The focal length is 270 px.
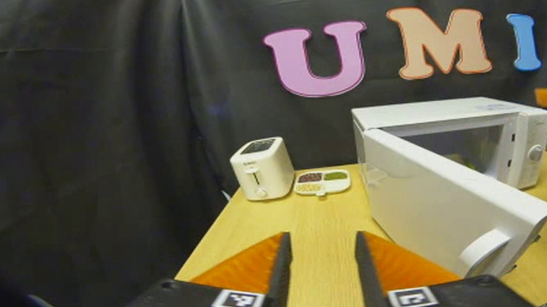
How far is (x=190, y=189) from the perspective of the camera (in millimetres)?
849

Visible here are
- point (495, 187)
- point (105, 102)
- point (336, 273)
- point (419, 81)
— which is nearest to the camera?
point (495, 187)

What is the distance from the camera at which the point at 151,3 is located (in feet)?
2.061

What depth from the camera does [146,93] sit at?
679 mm

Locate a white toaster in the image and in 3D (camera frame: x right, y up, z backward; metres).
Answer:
[262, 168], at (-0.030, -0.044, -0.666)

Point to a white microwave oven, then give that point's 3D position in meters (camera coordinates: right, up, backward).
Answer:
[500,137], at (0.465, 0.031, -0.388)

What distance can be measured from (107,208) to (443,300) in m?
0.692

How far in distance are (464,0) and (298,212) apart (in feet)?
3.034

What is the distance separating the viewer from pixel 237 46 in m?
0.755

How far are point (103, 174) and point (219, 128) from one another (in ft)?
1.417

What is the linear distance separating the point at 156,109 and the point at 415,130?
0.688 meters

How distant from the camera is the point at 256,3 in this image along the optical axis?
68.8 cm

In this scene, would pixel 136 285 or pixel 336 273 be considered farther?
pixel 136 285

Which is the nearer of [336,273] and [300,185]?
[336,273]

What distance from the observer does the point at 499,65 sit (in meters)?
0.595

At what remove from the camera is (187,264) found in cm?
48.3

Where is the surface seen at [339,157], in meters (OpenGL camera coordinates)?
(0.222, -0.018, -0.856)

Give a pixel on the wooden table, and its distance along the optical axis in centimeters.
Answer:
[320, 247], 47.3 centimeters

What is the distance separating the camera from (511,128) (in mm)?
364

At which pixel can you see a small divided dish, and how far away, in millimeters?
[321, 181], 753 millimeters

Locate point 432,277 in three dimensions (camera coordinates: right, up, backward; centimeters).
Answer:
(6.2, -6.0, -8.2)
